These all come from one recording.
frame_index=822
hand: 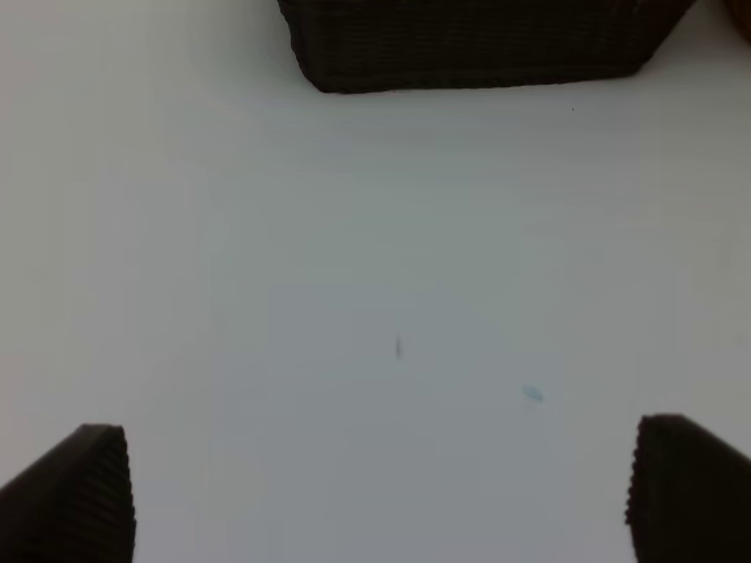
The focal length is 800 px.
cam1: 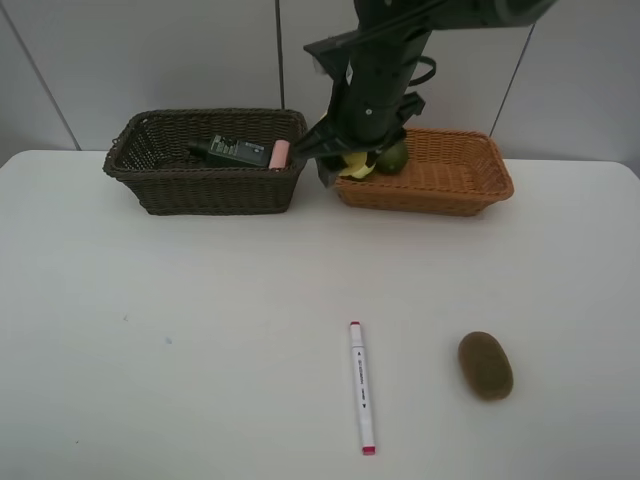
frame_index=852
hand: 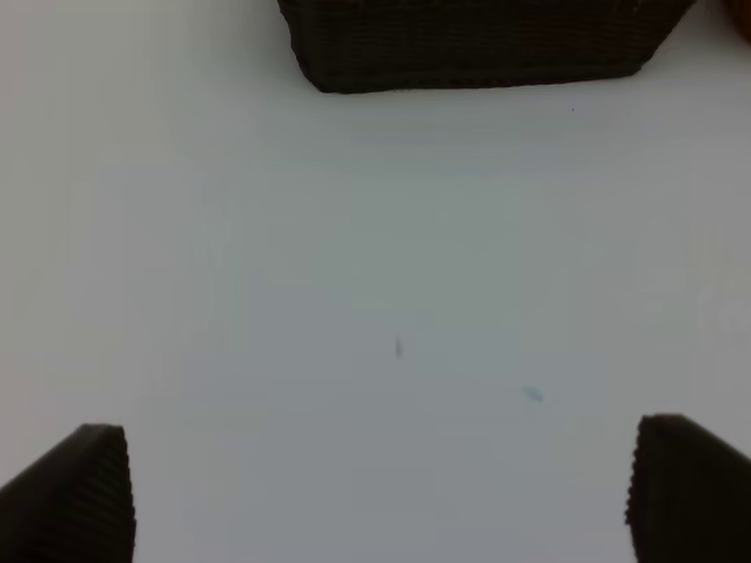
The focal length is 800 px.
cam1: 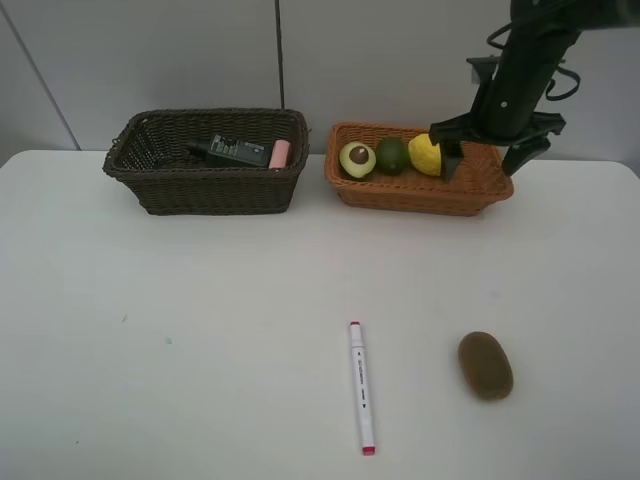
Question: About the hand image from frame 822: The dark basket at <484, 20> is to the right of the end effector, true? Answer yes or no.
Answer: yes

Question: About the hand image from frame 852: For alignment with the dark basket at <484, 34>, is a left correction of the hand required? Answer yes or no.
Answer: no

